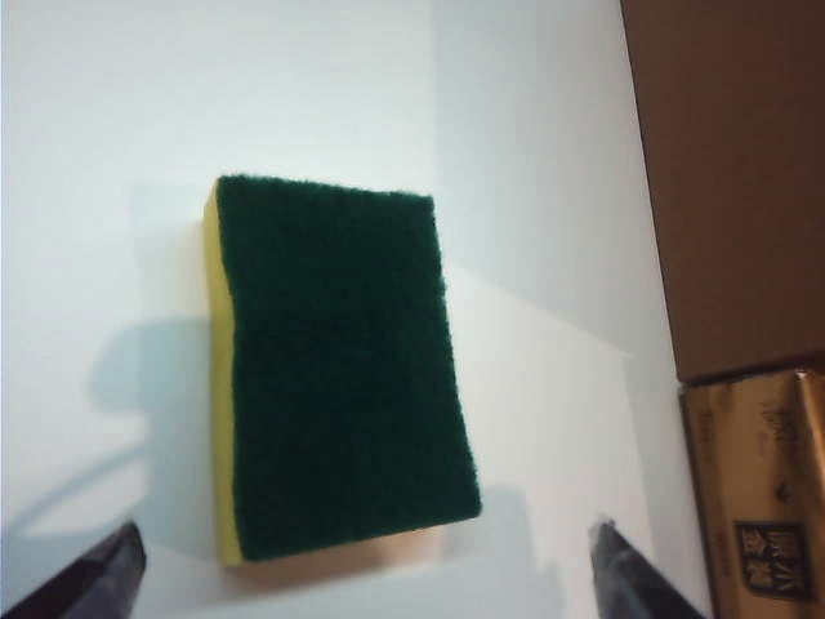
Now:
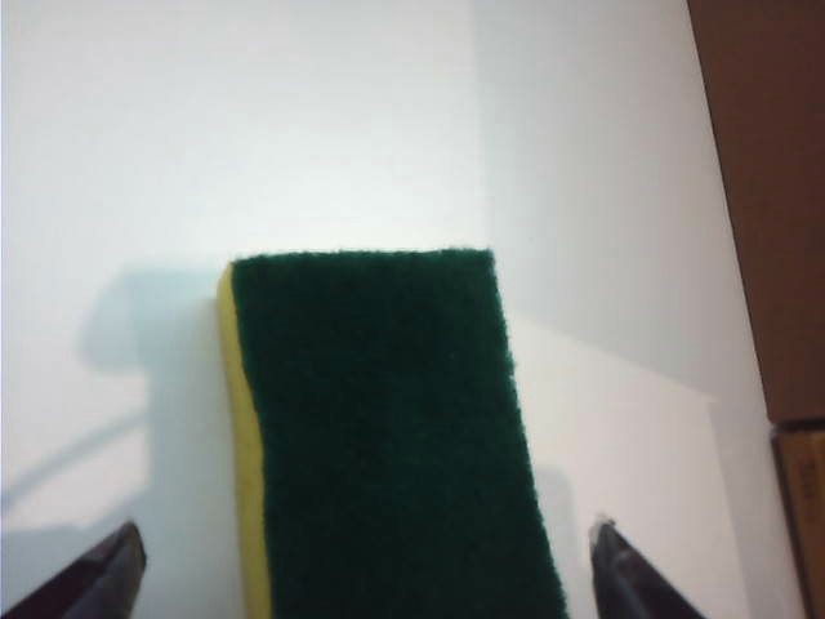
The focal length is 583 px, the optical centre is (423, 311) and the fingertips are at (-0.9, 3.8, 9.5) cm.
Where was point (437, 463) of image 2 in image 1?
[377, 355]
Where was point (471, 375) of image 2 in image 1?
[408, 291]
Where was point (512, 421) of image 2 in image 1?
[441, 330]
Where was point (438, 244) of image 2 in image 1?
[388, 188]
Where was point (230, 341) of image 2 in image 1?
[212, 243]
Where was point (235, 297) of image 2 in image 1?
[219, 205]
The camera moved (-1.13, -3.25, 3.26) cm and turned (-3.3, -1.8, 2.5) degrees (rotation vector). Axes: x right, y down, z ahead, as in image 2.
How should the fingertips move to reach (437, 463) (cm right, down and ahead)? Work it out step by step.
In image 1: (377, 355)
Lens distortion: small
With the camera's turn undone = (377, 355) rotated by (3.3, 1.8, -2.5) degrees = (397, 323)
Disparity in y = 323 - 463 = -140 px
Pixels from centre = 323 - 311 = 12 px
Depth = (focal length · move down - pixels from centre · move ahead) / disparity = (583 · (-3.25) - 12 · 3.26) / (-140) = (-1894.75 - 39.12) / (-140) = -1933.87 / (-140) = 13.8 cm
Right of the camera = (x - centre x) · depth / focal length = (437 - 423) · 13.8 / 583 = 0.3 cm
Down from the camera = (y - centre y) · depth / focal length = (463 - 311) · 13.8 / 583 = 3.6 cm
From the fingertips = (right, down, depth) - fingertips = (0.3, 3.6, 13.8) - (-0.9, 3.8, 9.5) = (1.2, -0.2, 4.3) cm
Would closing now pinch that exact spot? no
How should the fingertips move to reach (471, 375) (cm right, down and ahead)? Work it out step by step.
In image 1: (408, 291)
Lens distortion: small
With the camera's turn undone = (408, 291) rotated by (3.3, 1.8, -2.5) degrees = (425, 258)
Disparity in y = 258 - 375 = -117 px
Pixels from centre = 258 - 311 = -53 px
Depth = (focal length · move down - pixels from centre · move ahead) / disparity = (583 · (-3.25) - (-53) · 3.26) / (-117) = (-1894.75 - (-172.78)) / (-117) = -1721.97 / (-117) = 14.7 cm
Right of the camera = (x - centre x) · depth / focal length = (471 - 423) · 14.7 / 583 = 1.2 cm
Down from the camera = (y - centre y) · depth / focal length = (375 - 311) · 14.7 / 583 = 1.6 cm
From the fingertips = (right, down, depth) - fingertips = (1.2, 1.6, 14.7) - (-0.9, 3.8, 9.5) = (2.1, -2.2, 5.2) cm
Would closing now pinch that exact spot? no
